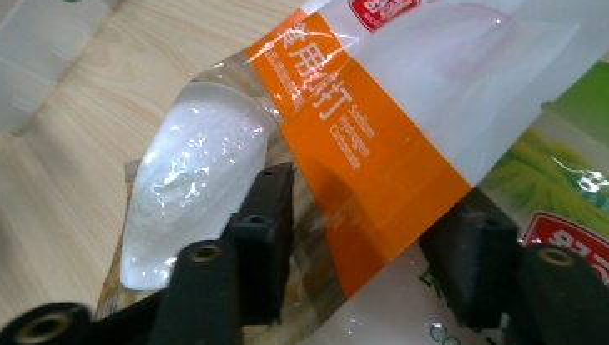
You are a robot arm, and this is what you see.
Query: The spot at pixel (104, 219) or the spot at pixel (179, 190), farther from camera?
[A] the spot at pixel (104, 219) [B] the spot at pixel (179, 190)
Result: [A]
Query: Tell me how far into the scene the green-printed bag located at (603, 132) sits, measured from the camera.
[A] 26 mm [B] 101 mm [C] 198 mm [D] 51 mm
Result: [B]
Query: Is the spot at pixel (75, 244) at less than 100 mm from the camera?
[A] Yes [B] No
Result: [B]
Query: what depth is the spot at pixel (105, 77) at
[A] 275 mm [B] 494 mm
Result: [A]
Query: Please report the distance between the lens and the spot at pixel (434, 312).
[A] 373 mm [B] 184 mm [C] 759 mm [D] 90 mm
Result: [D]
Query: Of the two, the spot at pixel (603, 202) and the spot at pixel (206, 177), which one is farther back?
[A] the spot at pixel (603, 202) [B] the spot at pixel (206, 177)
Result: [B]
